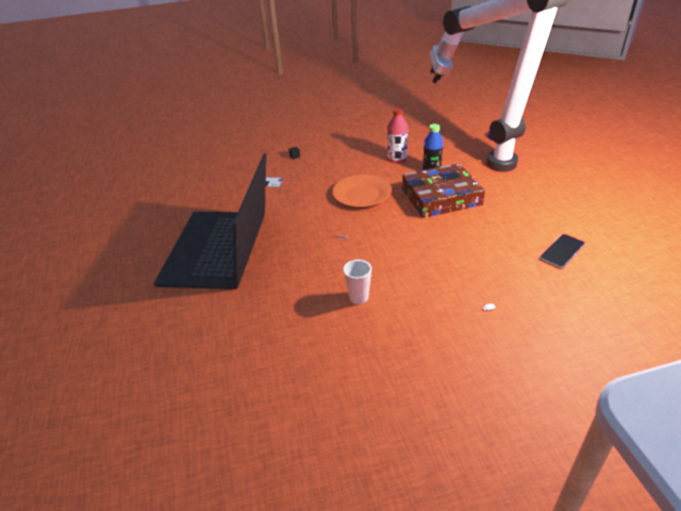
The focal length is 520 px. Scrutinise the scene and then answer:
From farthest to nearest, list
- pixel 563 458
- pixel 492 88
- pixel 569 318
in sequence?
pixel 492 88
pixel 569 318
pixel 563 458

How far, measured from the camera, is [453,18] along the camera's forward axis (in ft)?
5.622

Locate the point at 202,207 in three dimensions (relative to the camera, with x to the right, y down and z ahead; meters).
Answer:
(-0.438, -0.154, 1.658)

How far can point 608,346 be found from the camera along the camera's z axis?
114.3 cm

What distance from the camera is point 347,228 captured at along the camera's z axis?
152.9 cm

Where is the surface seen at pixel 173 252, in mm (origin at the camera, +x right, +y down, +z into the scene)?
(-468, -7, 1465)

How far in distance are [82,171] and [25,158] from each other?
301mm

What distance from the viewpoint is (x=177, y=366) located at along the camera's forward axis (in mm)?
1165

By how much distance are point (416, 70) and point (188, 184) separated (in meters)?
1.274

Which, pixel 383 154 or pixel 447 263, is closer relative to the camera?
pixel 447 263

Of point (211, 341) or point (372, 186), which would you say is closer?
point (211, 341)

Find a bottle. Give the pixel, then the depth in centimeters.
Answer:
(432, 148), 166.4 centimeters

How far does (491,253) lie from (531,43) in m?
0.594

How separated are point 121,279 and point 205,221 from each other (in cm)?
29.8

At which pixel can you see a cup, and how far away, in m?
(358, 283), 1.231 m

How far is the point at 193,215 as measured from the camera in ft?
5.258

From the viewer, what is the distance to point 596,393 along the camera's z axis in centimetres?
105.3

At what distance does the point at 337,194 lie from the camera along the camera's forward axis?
5.398 ft

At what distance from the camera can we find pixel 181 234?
152.9 centimetres

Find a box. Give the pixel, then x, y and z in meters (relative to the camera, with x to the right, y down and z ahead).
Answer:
(443, 190), at (0.306, -0.195, 1.555)
